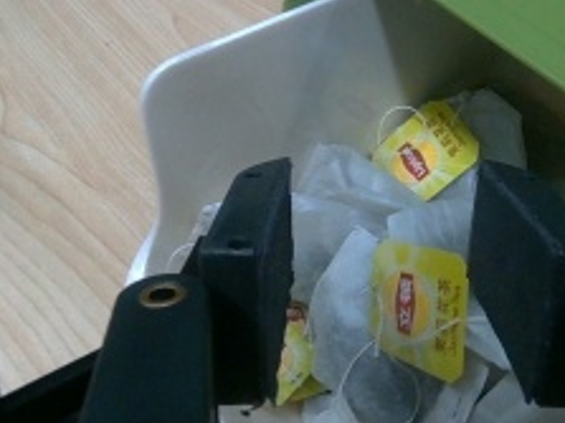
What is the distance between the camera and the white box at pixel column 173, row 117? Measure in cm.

12.5

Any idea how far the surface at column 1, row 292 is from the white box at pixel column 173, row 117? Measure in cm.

13.8

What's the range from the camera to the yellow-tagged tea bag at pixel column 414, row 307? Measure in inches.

5.3

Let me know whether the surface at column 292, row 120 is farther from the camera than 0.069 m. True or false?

true

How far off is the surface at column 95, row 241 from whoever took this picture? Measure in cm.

23.3

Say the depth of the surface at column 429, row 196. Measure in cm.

16.8

